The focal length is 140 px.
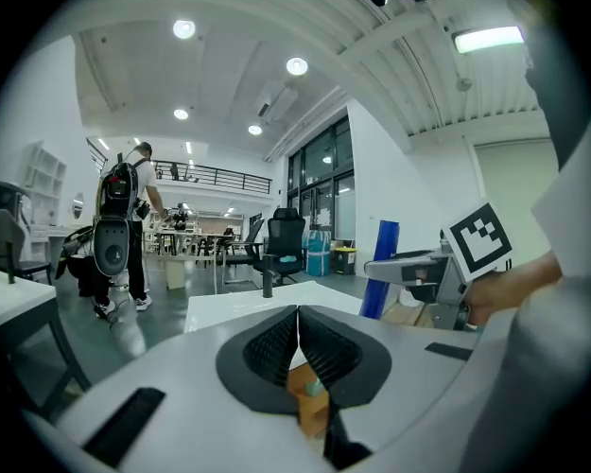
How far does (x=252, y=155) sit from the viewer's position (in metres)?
5.660

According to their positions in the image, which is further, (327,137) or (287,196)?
(287,196)

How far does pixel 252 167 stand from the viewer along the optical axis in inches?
225.44

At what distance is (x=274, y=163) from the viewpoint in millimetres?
6089

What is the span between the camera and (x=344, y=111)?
3.266 meters

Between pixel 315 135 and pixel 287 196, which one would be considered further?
pixel 287 196

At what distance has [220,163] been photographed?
16.218 ft

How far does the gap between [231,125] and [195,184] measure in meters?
2.562

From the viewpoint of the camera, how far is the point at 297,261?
63.25 inches

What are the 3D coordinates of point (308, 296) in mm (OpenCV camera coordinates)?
(58, 262, 594)

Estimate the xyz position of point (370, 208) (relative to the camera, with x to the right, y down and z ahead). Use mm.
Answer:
(1520, -569, 2699)

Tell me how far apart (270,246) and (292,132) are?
4599 millimetres

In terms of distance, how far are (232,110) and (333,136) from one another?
3.514 meters

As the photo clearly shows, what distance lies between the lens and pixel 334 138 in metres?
3.831

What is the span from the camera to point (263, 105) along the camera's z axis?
3.175 metres

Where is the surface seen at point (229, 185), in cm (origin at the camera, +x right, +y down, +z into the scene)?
(-263.0, -201.8, 522.3)

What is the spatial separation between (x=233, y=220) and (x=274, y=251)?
5.159 meters

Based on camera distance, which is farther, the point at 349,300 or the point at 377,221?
the point at 377,221

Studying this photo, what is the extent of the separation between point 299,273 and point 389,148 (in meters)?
3.158

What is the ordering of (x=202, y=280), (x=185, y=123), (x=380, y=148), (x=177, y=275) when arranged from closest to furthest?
1. (x=177, y=275)
2. (x=202, y=280)
3. (x=380, y=148)
4. (x=185, y=123)

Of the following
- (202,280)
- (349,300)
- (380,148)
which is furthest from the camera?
(380,148)

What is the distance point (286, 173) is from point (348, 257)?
4.338 m

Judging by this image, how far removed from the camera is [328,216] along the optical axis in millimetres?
3966
